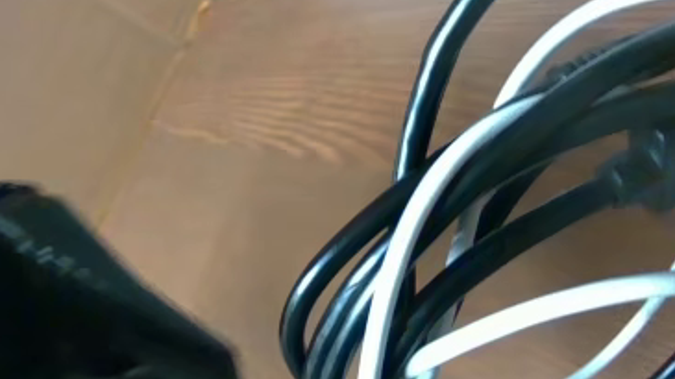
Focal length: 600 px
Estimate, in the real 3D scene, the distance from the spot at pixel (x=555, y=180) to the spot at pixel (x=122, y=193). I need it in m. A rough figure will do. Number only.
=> 0.69
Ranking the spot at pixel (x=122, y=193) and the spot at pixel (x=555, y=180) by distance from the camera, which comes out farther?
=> spot at pixel (x=122, y=193)
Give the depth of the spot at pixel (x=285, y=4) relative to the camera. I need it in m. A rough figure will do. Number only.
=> 0.70
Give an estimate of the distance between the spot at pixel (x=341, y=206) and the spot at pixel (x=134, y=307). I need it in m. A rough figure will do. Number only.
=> 0.31
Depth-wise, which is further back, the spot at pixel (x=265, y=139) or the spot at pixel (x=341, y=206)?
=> spot at pixel (x=265, y=139)
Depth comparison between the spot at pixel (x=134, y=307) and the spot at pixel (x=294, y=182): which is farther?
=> spot at pixel (x=294, y=182)
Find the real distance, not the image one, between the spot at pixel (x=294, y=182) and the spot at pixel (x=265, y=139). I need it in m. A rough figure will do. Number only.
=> 0.09
